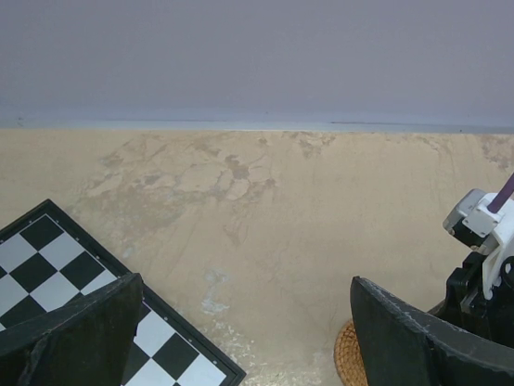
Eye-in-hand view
(1) Relative position in the image: is the chessboard at <42, 263> right or left of the woven coaster at <347, 353>?
Solution: left
(2) On the screen, which way vertically is the chessboard at <42, 263> from the woven coaster at <347, 353>? Up or down?
Solution: up
